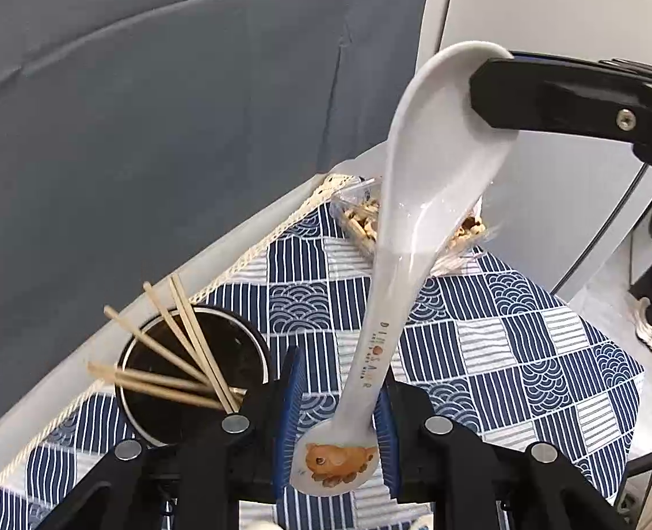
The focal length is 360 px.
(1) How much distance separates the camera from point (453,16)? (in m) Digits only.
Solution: 0.519
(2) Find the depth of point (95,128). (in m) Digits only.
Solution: 0.235
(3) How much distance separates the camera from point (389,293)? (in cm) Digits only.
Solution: 8.8
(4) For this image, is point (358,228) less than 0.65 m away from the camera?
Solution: Yes.
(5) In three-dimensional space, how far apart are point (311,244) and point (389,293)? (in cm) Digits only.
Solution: 39.0
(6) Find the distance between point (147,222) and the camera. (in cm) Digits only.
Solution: 34.4
